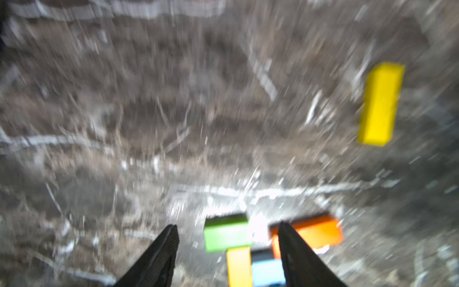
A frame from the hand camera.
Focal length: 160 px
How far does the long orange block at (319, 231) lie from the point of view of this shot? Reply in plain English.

Seen from the camera, the long orange block at (319, 231) lies at a depth of 20.7 centimeters.

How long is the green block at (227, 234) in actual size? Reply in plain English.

The longest side of the green block at (227, 234) is approximately 5.7 centimeters.

